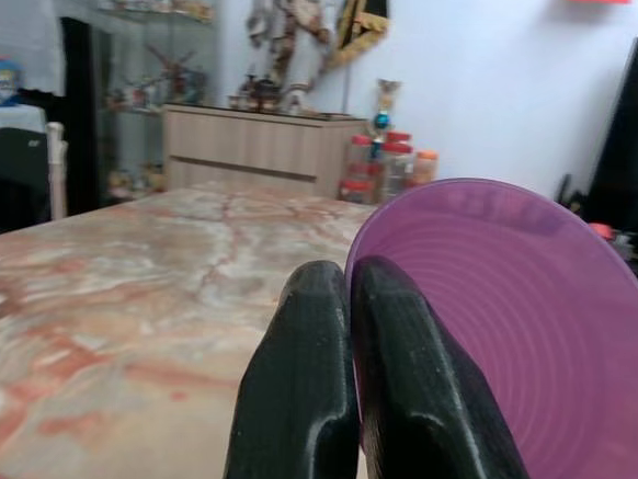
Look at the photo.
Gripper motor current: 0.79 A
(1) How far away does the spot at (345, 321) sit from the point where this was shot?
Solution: 72 millimetres, roughly.
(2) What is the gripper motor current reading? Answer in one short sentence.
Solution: The gripper motor current is 0.79 A.
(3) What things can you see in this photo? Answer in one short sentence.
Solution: I can see a gripper holding a round plastic item, a marbled table, a wooden cabinet, some jars, a trophy-like ornament and a glass display case.
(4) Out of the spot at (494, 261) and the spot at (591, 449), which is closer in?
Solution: That would be the spot at (591, 449).
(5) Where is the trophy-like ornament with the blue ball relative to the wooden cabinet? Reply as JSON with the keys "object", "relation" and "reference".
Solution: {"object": "trophy-like ornament", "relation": "next to", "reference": "wooden cabinet"}
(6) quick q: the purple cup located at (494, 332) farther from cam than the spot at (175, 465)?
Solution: no
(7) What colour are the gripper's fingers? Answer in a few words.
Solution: Black or very dark grey.
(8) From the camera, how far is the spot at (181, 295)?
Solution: Approximately 497 millimetres.
